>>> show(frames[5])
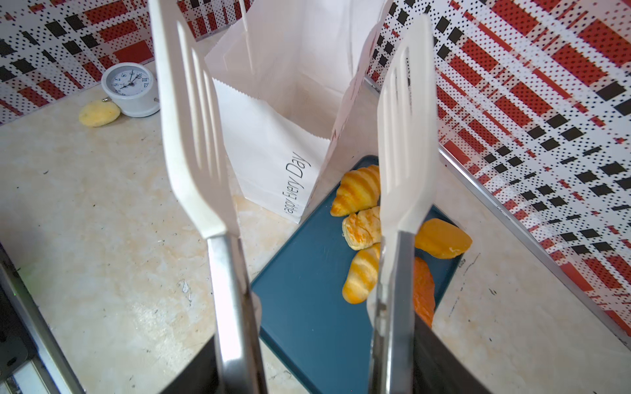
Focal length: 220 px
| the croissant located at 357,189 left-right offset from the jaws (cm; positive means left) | -7.3 |
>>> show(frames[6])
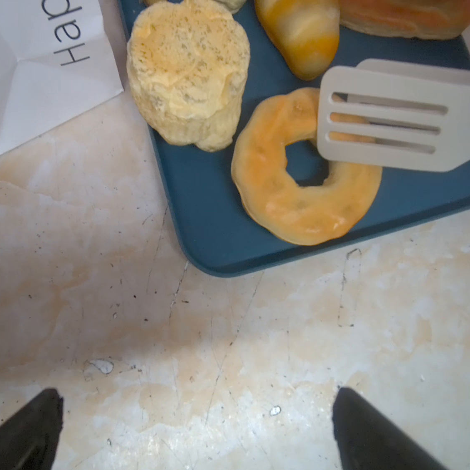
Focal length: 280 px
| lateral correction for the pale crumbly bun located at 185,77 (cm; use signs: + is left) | 0.5 |
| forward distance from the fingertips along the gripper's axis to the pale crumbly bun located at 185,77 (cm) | 13.7 |
